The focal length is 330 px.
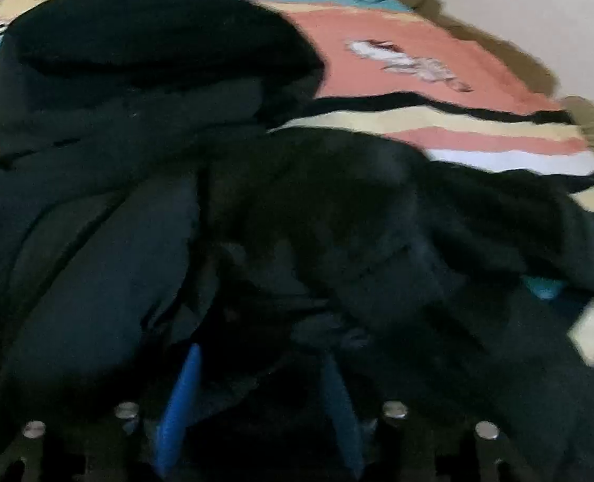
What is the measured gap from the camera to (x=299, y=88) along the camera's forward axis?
0.284 meters

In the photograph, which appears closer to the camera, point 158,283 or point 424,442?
point 424,442

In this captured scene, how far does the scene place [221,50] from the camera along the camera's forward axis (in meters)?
0.283

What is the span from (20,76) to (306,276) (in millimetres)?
261

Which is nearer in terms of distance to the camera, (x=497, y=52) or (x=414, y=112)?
(x=414, y=112)

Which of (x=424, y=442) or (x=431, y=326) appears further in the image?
(x=431, y=326)

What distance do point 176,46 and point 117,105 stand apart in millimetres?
102

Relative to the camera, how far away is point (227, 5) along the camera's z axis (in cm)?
27.0

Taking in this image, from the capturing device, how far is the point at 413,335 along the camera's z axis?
0.165 metres

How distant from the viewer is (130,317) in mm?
121

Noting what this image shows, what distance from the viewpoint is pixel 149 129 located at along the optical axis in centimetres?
20.8

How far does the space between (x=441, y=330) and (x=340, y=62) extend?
450 mm

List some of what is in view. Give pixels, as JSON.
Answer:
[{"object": "coat", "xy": [161, 236]}]

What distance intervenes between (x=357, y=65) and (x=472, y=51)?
1.535 ft

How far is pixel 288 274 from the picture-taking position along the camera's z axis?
15.9cm

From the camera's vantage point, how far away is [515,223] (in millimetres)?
209

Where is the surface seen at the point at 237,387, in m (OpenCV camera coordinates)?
(-0.025, 0.063, 0.127)

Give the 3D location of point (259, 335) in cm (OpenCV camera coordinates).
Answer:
(-1.7, 4.4, 14.4)
